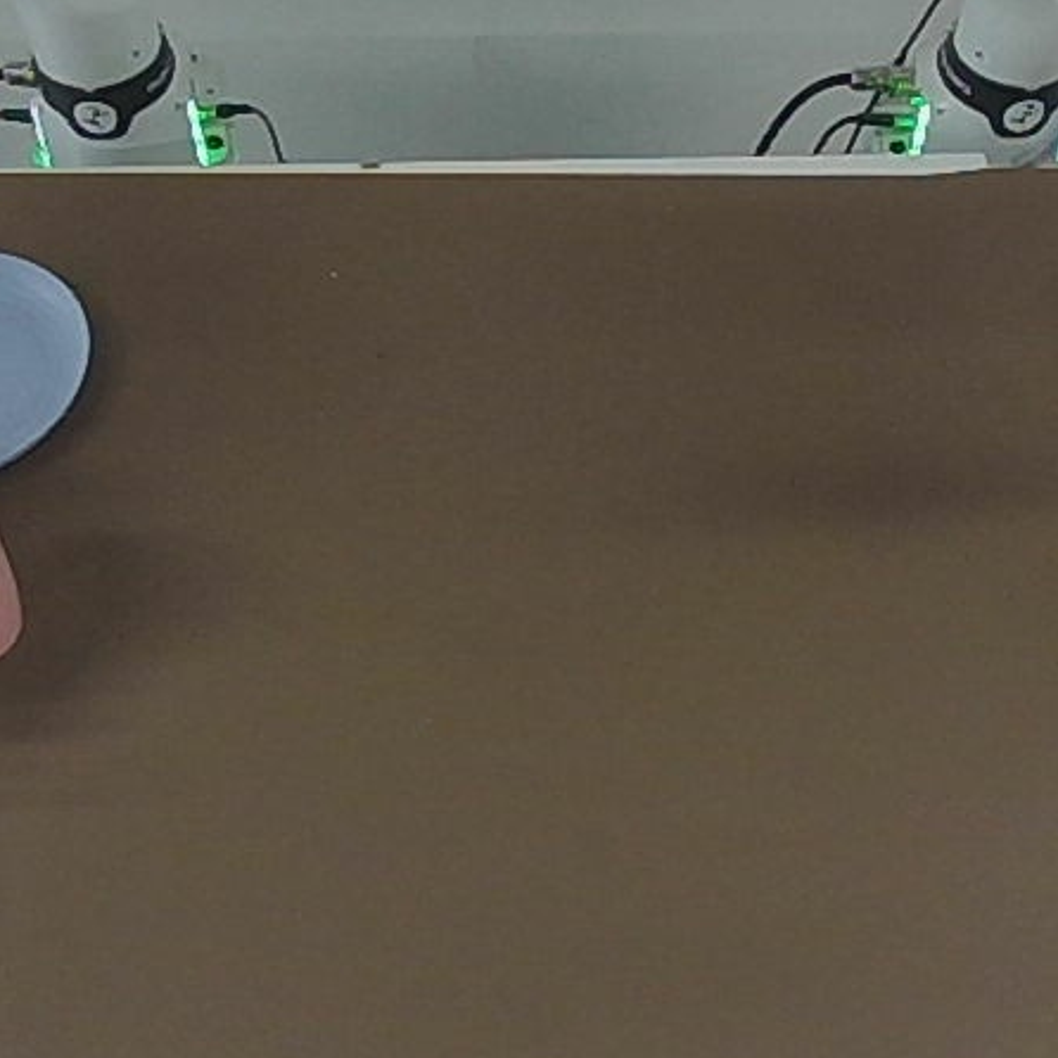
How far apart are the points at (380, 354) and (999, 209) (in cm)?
53.5
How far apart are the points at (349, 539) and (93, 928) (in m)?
0.30
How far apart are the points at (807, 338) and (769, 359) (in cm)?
3.8
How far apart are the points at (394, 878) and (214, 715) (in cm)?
16.4
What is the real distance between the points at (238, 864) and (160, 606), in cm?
19.5
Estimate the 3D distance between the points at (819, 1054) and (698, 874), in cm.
12.3
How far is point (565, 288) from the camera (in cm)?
117.4
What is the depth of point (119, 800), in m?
0.92
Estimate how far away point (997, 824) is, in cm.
91.9
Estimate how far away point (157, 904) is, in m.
0.88
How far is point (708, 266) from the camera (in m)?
1.19
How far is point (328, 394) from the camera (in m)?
1.11
